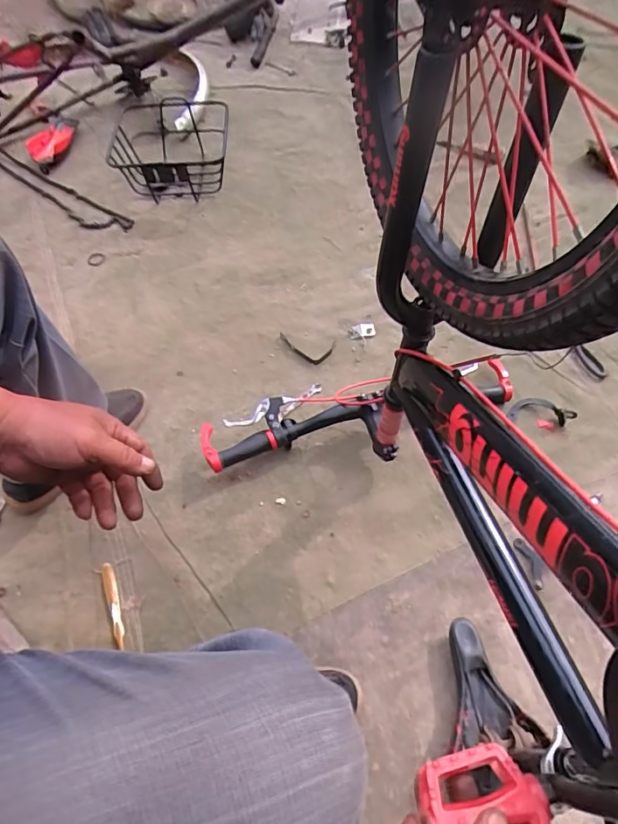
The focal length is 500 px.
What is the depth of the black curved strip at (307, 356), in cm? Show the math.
Endpoints: (279, 337), (334, 348)
Physical span ≈ 10.9 cm
Apparent span = √((334 - 279)² + (348 - 337)²) = 56 px
Distance from the camera = focal length × physical span / apparent span = 500 × 10.9 / 56 = 97.3 cm
